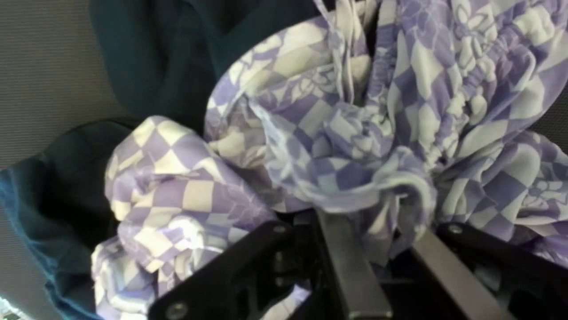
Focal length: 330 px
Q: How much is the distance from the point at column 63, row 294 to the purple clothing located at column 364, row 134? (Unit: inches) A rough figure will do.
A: 7 in
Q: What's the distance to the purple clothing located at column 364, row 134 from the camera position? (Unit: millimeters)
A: 123 mm
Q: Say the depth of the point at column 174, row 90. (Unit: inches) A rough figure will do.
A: 7 in
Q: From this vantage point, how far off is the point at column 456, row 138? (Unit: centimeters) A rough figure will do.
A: 13 cm
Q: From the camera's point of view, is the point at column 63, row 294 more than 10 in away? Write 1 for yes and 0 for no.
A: 0
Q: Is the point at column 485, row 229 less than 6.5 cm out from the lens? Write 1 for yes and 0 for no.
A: 0
